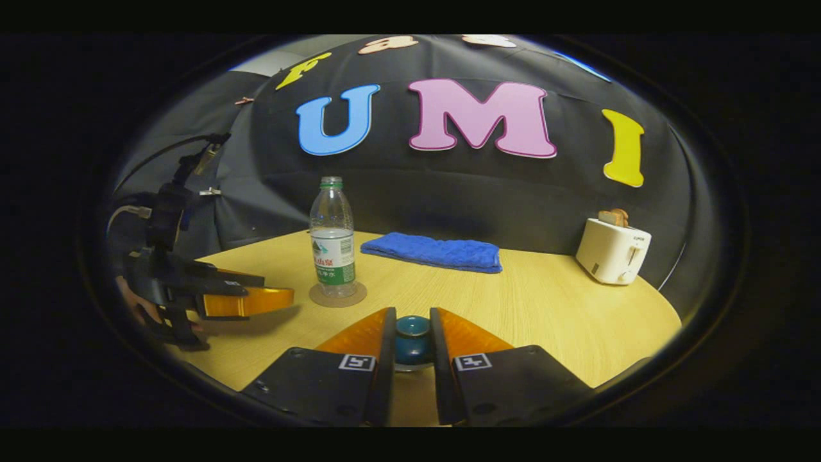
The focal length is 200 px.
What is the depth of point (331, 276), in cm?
25.4
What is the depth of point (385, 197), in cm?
55.6
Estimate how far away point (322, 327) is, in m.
0.207
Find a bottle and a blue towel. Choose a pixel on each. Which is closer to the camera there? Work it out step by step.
Bottle: at (331, 217), depth ≈ 22.7 cm
Blue towel: at (469, 255), depth ≈ 44.3 cm
Depths: 22.7 < 44.3
Closer: bottle
